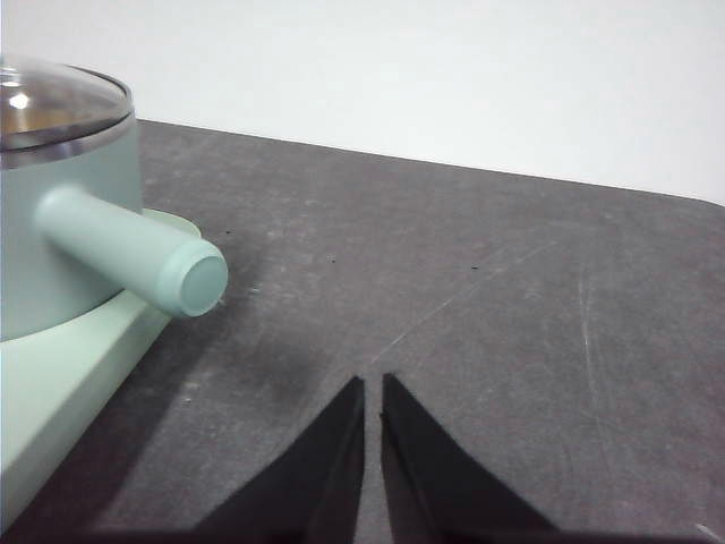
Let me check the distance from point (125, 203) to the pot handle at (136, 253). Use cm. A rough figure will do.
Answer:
8 centimeters.
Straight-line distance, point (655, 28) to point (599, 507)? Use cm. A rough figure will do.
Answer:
58 centimeters.
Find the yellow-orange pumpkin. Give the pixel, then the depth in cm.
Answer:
Yellow-orange pumpkin not visible.
